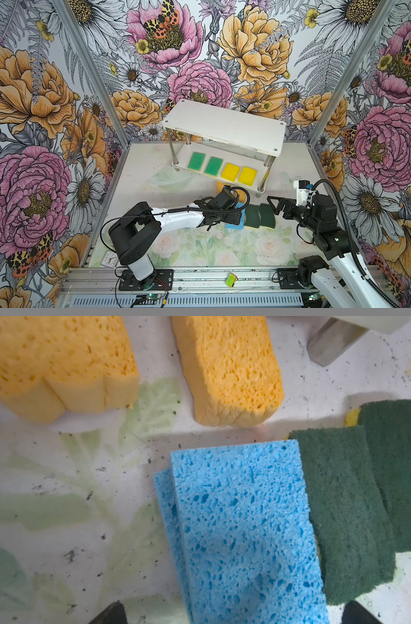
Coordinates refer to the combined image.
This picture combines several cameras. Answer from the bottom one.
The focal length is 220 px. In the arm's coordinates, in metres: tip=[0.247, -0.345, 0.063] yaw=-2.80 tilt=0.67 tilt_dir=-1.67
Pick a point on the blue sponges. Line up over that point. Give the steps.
Blue sponges: pixel (245, 555)
Spot straight below the gripper: (221, 603)
Error right in the image ≈ 0.013 m
Error up in the image ≈ 0.021 m
Image right, in the arm's axes = (cos(yaw), sin(yaw)) = (cos(-2.80), sin(-2.80)) = (-0.942, -0.335)
Image up, in the arm's axes = (-sin(yaw), cos(yaw)) = (0.335, -0.942)
Move = error right * image right + error up * image up = 0.013 * (-0.942, -0.335) + 0.021 * (0.335, -0.942) = (-0.005, -0.024) m
Target = tip + move = (0.247, -0.345) + (-0.005, -0.024) = (0.242, -0.369) m
Length of the move = sqrt((-0.005)^2 + (-0.024)^2) = 0.025 m
Already lined up (within 0.02 m)? 0.025 >= 0.02, so no
